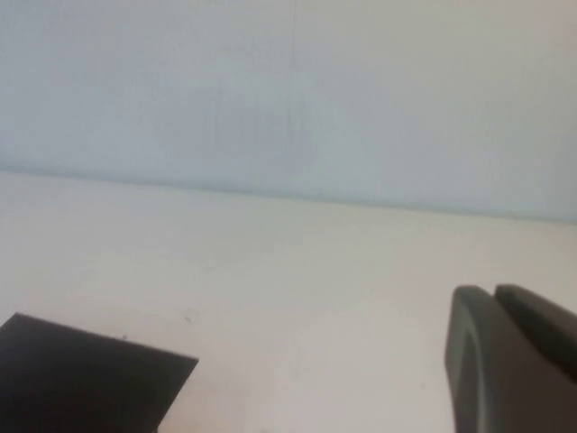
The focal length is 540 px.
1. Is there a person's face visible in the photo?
No, there is no face visible in the photo.
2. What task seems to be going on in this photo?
No clear task is visible
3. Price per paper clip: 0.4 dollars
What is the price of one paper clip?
One paper clip costs 0.4 dollars.
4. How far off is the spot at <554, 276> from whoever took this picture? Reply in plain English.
About 62.7 centimeters from the camera.
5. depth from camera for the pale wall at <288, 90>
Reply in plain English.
Maybe 69.1 centimeters.
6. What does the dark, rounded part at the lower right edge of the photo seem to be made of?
It seems to be made of plastic or rubber.
